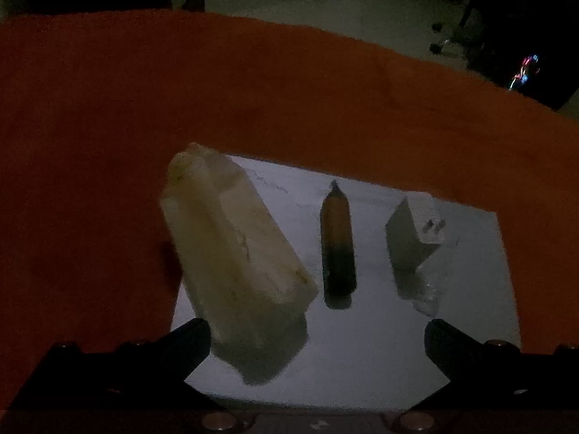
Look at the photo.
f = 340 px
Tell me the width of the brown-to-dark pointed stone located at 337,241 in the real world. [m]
0.027 m.
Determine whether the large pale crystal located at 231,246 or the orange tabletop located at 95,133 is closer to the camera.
The large pale crystal.
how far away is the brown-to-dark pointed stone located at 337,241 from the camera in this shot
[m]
0.291 m.
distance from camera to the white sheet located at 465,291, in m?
0.320 m.
